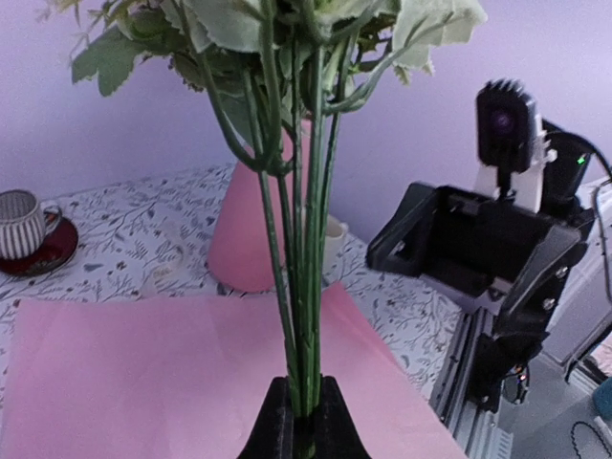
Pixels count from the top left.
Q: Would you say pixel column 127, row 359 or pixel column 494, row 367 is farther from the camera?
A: Pixel column 494, row 367.
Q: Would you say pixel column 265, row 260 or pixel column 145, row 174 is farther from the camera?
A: Pixel column 145, row 174.
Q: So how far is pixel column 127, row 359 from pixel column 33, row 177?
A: 386mm.
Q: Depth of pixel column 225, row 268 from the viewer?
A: 468mm.
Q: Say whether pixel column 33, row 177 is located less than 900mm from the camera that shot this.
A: Yes.
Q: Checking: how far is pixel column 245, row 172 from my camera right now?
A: 414mm.
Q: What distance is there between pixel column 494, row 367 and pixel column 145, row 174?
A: 799mm.
